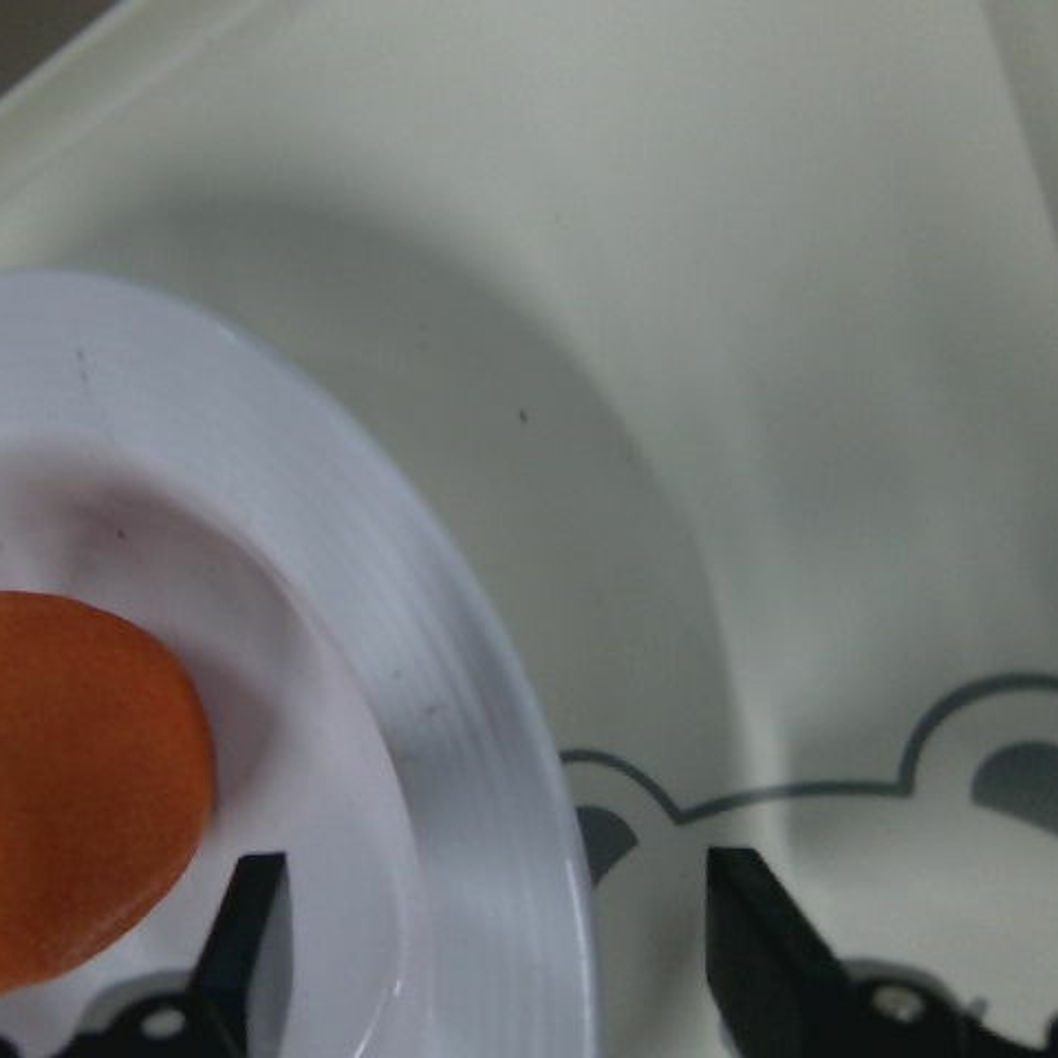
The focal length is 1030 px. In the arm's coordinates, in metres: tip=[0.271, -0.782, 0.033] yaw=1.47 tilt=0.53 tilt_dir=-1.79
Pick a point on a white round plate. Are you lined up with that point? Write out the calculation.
White round plate: at (40, 430)
Going straight down, the gripper lands at: (494, 898)
Gap right in the picture ≈ -0.088 m
Gap up in the picture ≈ 0.077 m
Picture right, in the arm's axes = (cos(yaw), sin(yaw)) = (cos(1.47), sin(1.47)) = (0.101, 0.995)
Picture up, in the arm's axes = (-sin(yaw), cos(yaw)) = (-0.995, 0.101)
Move = gap right · picture right + gap up · picture up = -0.088 · (0.101, 0.995) + 0.077 · (-0.995, 0.101) = (-0.086, -0.080) m
New position = tip + move = (0.271, -0.782) + (-0.086, -0.080) = (0.185, -0.862) m
Length of the move = √((-0.086)² + (-0.080)²) = 0.117 m
Lined up (within 0.02 m)? 0.117 ≥ 0.02, so no
